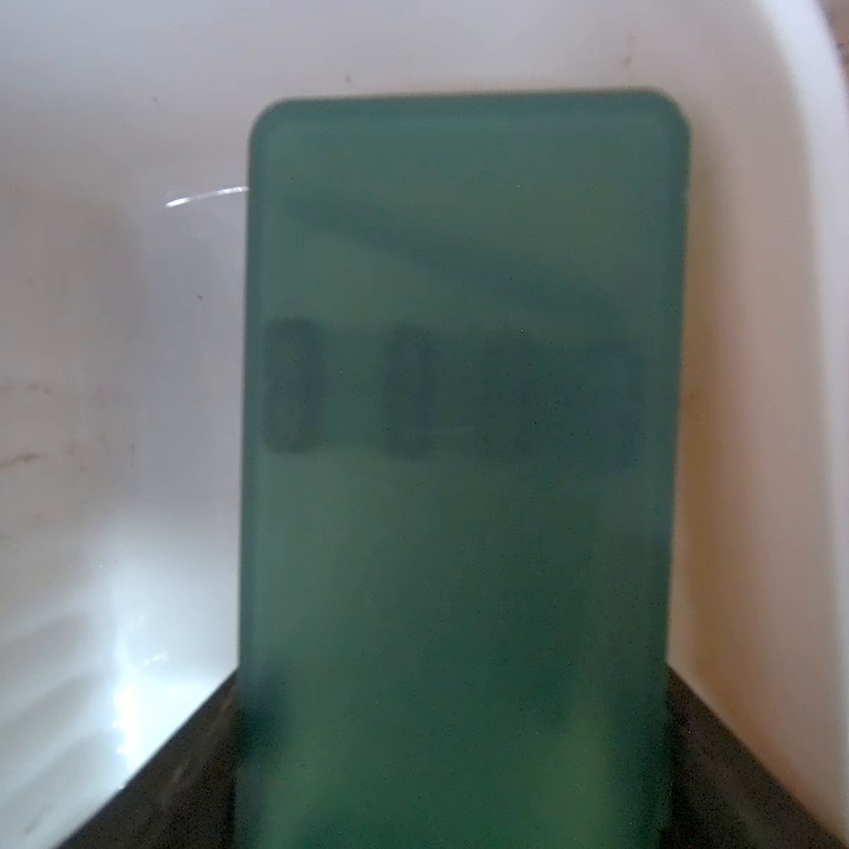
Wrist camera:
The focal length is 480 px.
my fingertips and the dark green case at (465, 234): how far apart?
80 millimetres

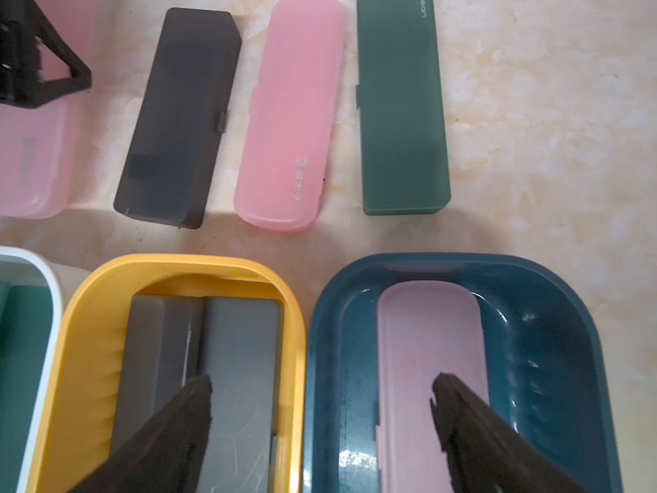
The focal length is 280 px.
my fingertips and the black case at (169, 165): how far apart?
238 millimetres

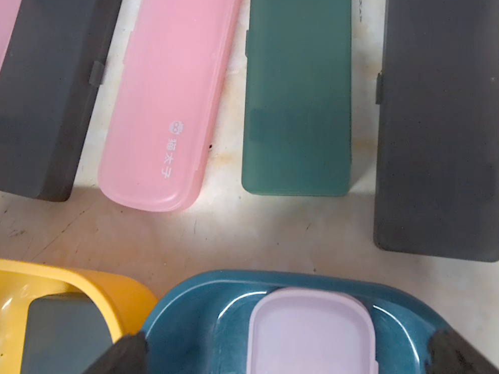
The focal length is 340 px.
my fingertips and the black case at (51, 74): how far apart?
284 millimetres

